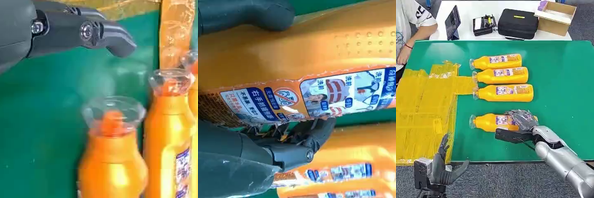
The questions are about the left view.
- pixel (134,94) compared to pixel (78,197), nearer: pixel (78,197)
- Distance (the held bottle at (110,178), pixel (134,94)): 5.9 in
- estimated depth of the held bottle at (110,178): 11.0 in
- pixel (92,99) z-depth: 12.5 in
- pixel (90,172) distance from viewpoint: 11.3 in
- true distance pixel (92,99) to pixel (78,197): 4.5 in
